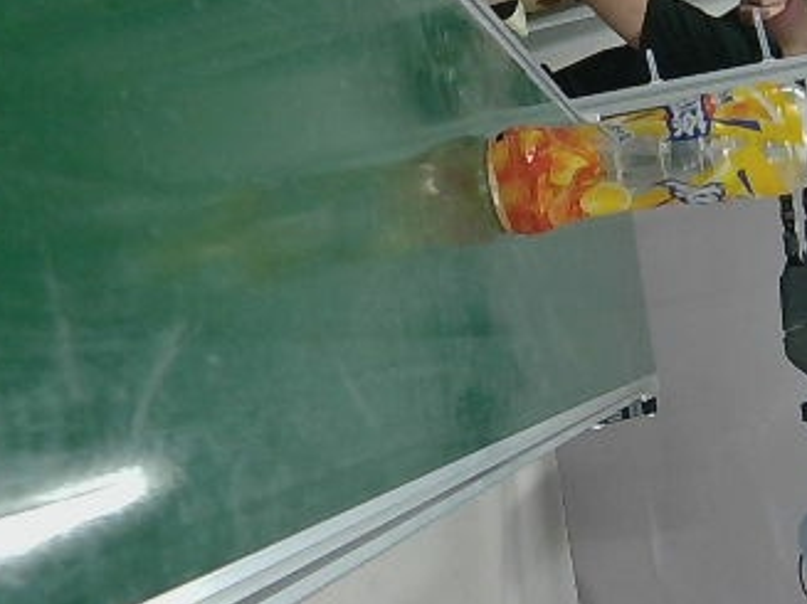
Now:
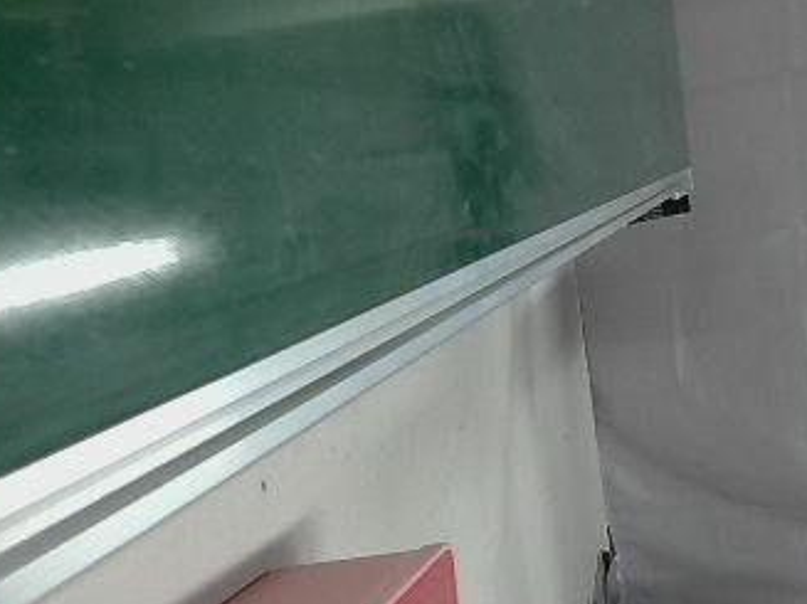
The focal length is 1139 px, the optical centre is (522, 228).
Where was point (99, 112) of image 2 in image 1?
[314, 358]
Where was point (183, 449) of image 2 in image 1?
[347, 539]
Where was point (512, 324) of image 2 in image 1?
[502, 517]
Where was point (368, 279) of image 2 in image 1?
[427, 453]
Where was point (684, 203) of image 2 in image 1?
[652, 404]
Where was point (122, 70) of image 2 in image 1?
[321, 335]
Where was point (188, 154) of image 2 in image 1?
[346, 377]
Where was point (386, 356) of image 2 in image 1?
[437, 503]
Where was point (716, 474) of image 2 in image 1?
out of view
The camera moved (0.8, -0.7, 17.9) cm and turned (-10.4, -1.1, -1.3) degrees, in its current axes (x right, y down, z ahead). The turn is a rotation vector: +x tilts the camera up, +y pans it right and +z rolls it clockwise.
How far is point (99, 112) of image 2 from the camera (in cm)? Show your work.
In image 1: (314, 358)
Lens distortion: small
With the camera's turn undone = (314, 358) rotated by (10.4, 1.1, 1.3) degrees = (337, 146)
Shift in x = 337 - 99 = 238 px
Pixels from centre = 337 - 522 = -185 px
Depth = (focal length * move right - pixels from centre * move ahead) / shift = (1139 * 0.8 - (-185) * 17.9) / 238 = (911.2 - (-3311.5)) / 238 = 4222.7 / 238 = 17.7 cm
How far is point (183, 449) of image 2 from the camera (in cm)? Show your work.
In image 1: (347, 539)
Lens distortion: small
With the camera's turn undone = (347, 539) rotated by (10.4, 1.1, 1.3) degrees = (370, 321)
Shift in x = 370 - 183 = 187 px
Pixels from centre = 370 - 522 = -152 px
Depth = (focal length * move right - pixels from centre * move ahead) / shift = (1139 * 0.8 - (-152) * 17.9) / 187 = (911.2 - (-2720.8)) / 187 = 3632 / 187 = 19.4 cm
